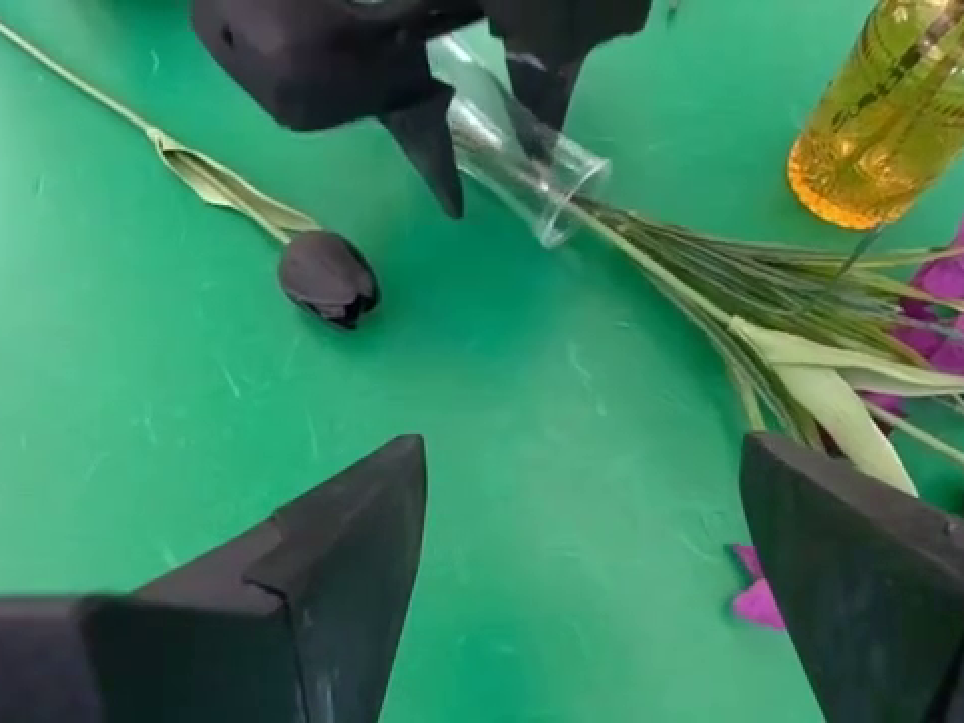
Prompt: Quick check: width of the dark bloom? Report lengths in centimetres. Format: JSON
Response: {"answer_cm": 4.5}

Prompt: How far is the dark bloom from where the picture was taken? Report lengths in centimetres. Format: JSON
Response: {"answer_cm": 26.9}

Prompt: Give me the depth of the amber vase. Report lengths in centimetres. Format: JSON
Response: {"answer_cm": 25.4}

